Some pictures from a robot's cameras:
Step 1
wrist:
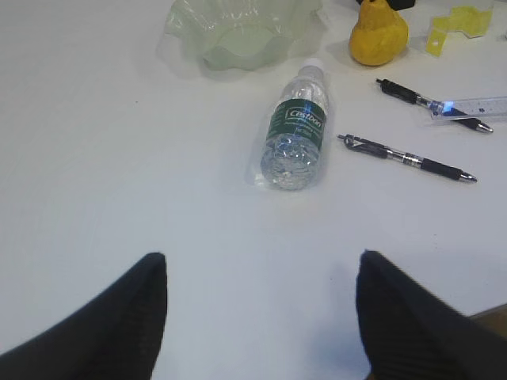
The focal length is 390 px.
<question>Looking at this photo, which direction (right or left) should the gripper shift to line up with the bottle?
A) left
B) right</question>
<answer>B)</answer>
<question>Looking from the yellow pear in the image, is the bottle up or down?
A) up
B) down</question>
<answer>B)</answer>
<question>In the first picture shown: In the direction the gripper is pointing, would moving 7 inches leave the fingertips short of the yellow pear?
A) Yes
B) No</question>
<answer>A)</answer>
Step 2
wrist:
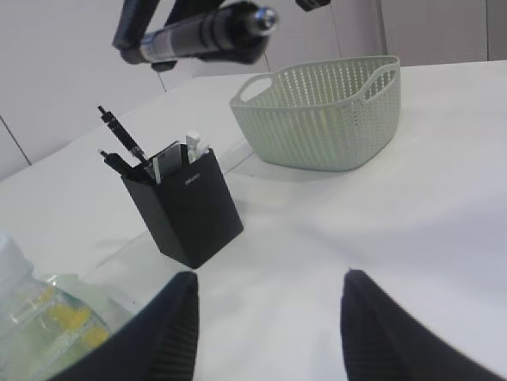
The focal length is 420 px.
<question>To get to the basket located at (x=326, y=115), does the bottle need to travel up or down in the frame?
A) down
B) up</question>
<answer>B)</answer>
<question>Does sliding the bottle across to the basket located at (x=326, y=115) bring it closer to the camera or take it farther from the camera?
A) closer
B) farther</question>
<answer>B)</answer>
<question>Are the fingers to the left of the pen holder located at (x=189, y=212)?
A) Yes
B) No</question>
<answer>B)</answer>
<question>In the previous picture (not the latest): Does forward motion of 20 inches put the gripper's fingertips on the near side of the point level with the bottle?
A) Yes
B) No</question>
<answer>B)</answer>
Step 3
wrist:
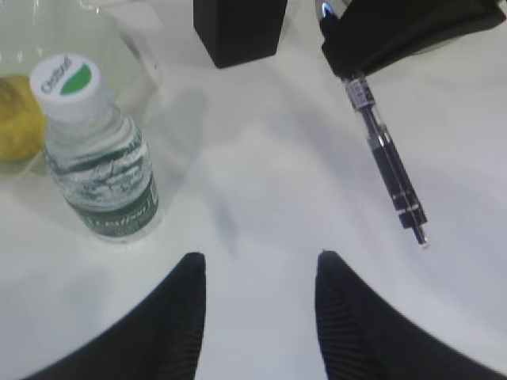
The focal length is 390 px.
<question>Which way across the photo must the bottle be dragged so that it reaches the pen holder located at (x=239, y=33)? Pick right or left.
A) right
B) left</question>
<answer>A)</answer>
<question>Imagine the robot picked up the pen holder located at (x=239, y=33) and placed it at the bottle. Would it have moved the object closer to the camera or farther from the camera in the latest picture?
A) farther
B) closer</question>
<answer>B)</answer>
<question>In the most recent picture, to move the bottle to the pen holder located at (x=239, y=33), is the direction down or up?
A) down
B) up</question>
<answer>B)</answer>
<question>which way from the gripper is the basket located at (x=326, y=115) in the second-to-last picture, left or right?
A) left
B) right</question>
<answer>B)</answer>
